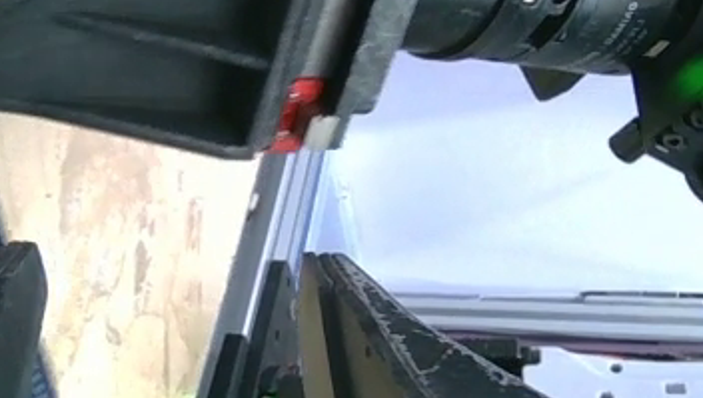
- point (436,41) observed depth: 21.9 cm
- estimated depth of point (530,25): 22.2 cm
- point (208,395) z distance from camera: 44.5 cm
- camera-to-point (100,59) distance: 18.0 cm
- depth at point (74,173): 29.3 cm
- point (474,135) z distance from camera: 71.2 cm
- range point (74,173) to point (474,135): 46.3 cm
